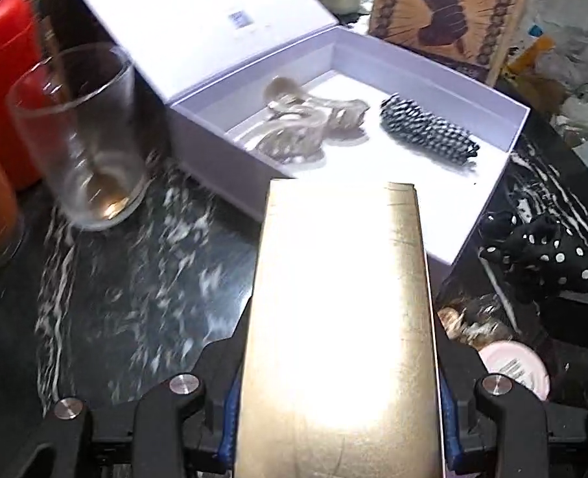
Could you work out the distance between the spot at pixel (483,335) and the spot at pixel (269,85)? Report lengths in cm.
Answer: 24.5 cm
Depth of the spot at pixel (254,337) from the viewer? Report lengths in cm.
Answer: 8.9 cm or so.
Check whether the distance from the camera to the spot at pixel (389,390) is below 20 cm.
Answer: yes
